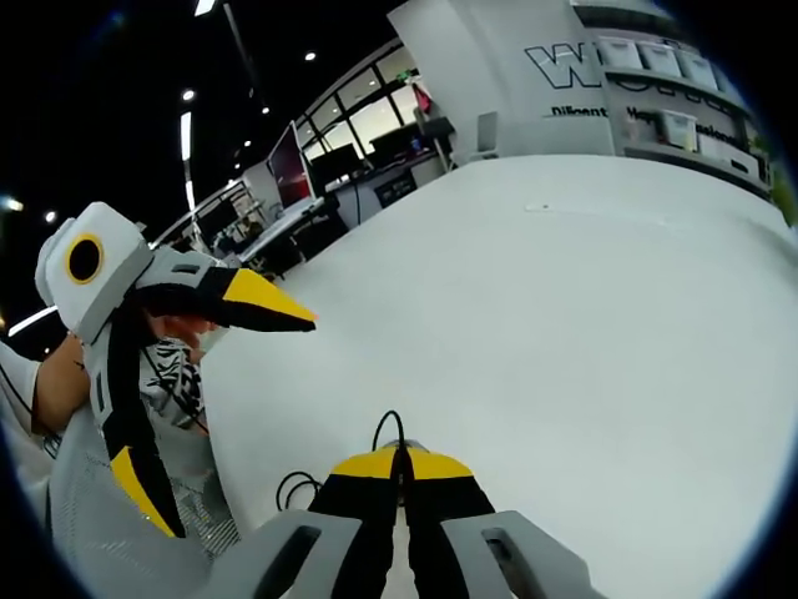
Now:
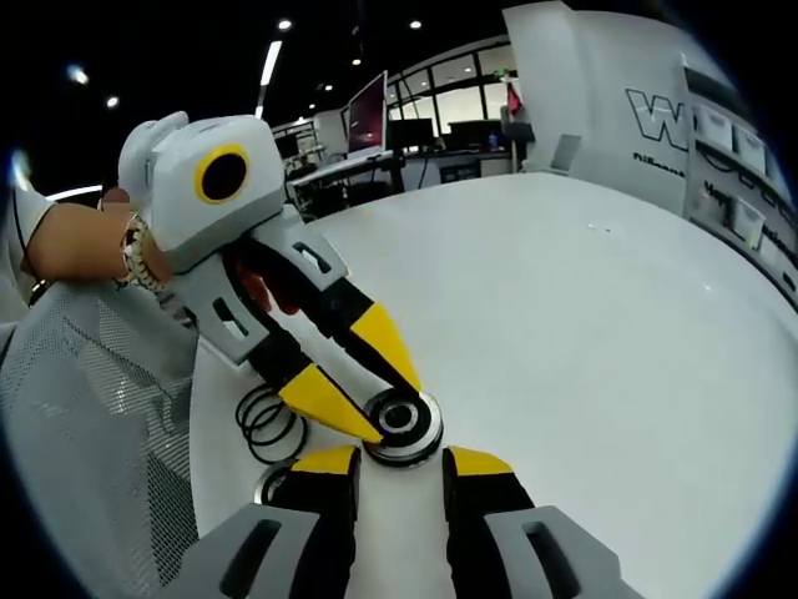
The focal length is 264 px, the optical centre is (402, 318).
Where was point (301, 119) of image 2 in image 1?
[231, 181]
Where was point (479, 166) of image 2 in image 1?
[411, 175]
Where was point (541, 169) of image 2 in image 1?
[470, 157]
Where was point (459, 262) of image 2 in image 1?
[412, 293]
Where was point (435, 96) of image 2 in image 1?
[349, 119]
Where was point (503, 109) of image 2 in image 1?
[415, 111]
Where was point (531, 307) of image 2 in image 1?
[486, 315]
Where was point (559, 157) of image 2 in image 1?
[483, 139]
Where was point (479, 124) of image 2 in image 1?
[398, 132]
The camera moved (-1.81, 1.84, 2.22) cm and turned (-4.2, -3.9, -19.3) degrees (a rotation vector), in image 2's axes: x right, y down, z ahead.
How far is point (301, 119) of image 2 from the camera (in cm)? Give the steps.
Same point in image 1: (231, 181)
Lens distortion: too large to triangulate
Estimated depth ≈ 405.9 cm
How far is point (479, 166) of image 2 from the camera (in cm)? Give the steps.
Same point in image 1: (411, 175)
Lens distortion: too large to triangulate
Estimated depth ≈ 194.5 cm
